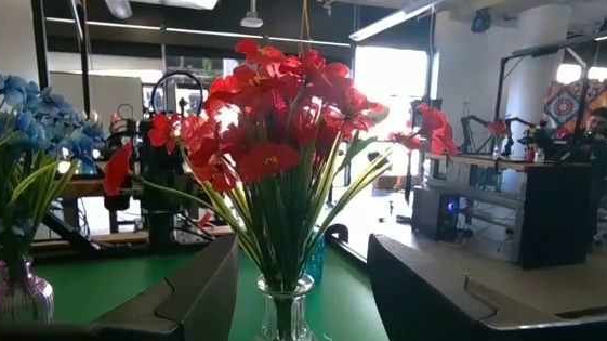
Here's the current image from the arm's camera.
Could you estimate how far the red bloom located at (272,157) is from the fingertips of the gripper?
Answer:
About 12.4 centimeters straight-line.
